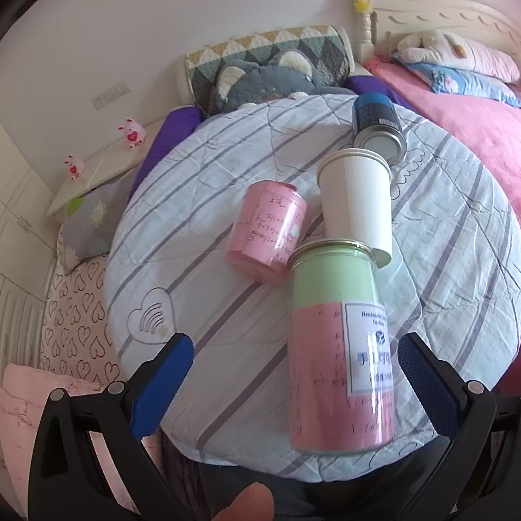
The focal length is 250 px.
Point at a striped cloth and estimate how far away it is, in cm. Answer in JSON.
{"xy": [454, 283], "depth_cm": 19.2}
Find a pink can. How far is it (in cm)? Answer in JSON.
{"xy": [267, 229], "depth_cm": 18.4}
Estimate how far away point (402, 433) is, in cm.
14.5
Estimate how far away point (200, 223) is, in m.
0.269
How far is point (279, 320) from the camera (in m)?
0.204
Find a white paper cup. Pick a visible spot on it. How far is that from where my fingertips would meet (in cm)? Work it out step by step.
Where the fingertips would meet: pixel (293, 328), depth ≈ 13.1 cm
White paper cup: pixel (354, 178), depth ≈ 19.3 cm
Ahead = object depth - fingertip depth = 19.3 - 13.1 = 6.2 cm
Right of the fingertips ≈ 5.0 cm
Down from the fingertips ≈ -10.6 cm
Total distance = √(ahead² + right² + down²) = √(6.2² + 5.0² + (-10.6)²) = 13.3 cm
